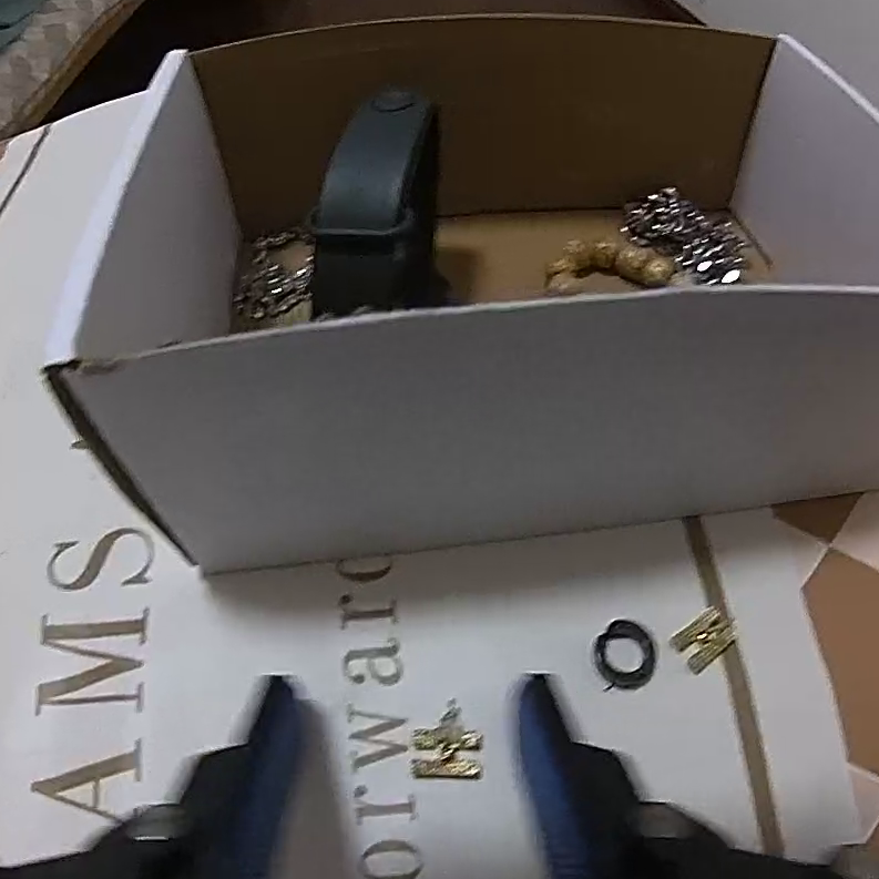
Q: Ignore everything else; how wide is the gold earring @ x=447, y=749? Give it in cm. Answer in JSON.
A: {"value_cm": 1.4}
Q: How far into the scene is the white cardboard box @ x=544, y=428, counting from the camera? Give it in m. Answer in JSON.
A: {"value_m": 0.110}
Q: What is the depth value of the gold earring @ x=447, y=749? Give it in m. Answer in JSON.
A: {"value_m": 0.125}
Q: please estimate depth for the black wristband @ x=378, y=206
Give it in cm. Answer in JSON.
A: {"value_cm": 13.4}
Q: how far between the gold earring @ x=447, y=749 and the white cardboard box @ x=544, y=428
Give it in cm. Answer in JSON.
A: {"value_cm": 6.3}
